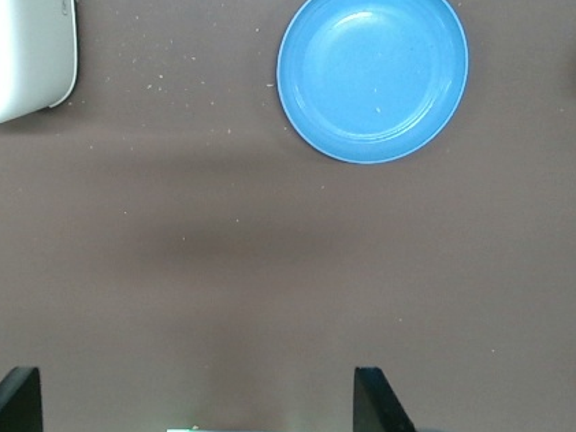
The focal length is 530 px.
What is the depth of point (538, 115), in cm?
58.2
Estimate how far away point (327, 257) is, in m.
0.636
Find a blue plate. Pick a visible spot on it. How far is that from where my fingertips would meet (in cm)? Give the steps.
Where the fingertips would meet: pixel (199, 378), depth ~ 16.4 cm
Blue plate: pixel (372, 62), depth ~ 56.3 cm
Forward = object depth - fingertip depth = 56.3 - 16.4 = 39.9 cm
Right of the fingertips ~ 15.9 cm
Down from the fingertips ~ -18.6 cm
Straight-line distance = sqrt(forward**2 + right**2 + down**2) = sqrt(39.9**2 + 15.9**2 + (-18.6)**2) = 46.8 cm
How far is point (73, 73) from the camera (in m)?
0.564
